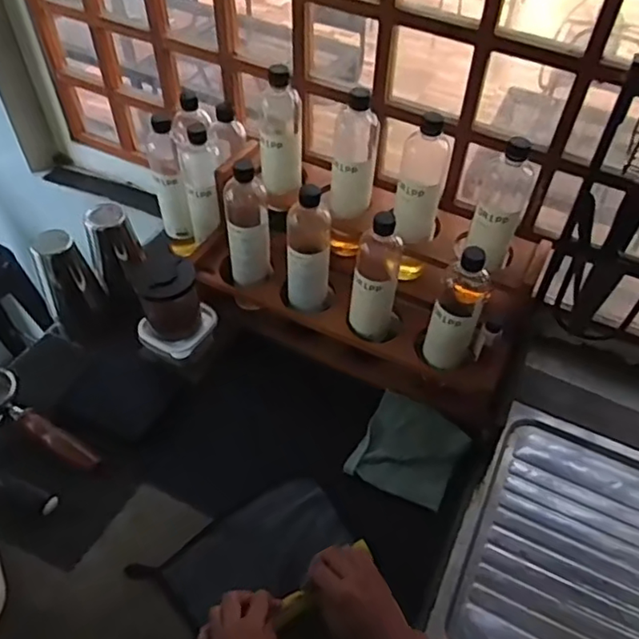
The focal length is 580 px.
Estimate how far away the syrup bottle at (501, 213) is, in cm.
81.6
